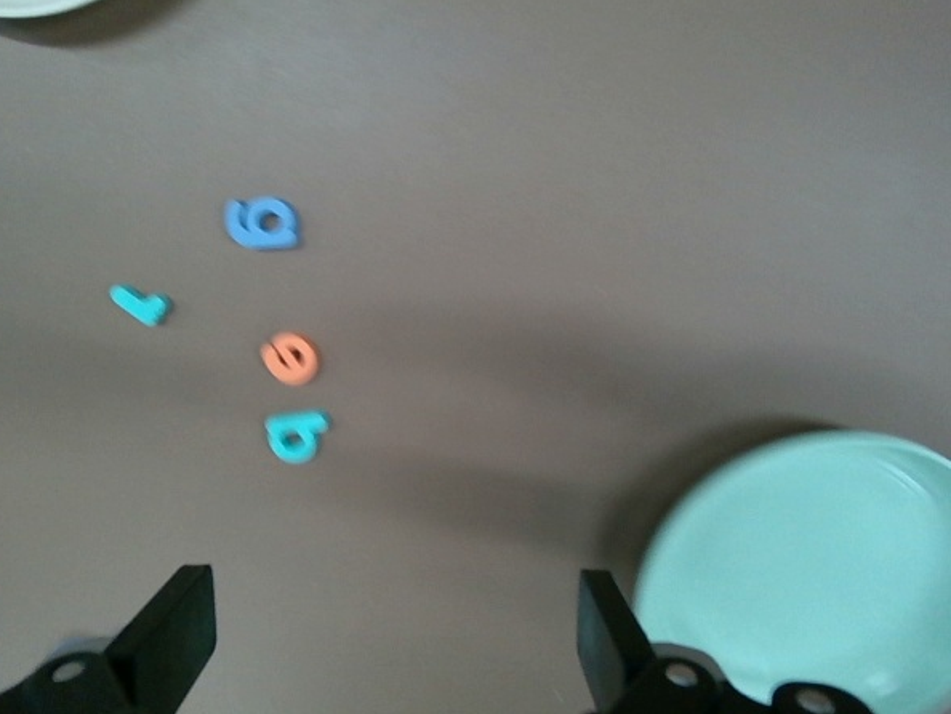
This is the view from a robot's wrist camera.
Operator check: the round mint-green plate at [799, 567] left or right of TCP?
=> right
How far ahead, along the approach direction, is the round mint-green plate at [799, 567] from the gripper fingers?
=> 171 millimeters
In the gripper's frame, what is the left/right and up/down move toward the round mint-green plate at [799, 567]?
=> 213 millimeters to the right, then 79 millimeters down
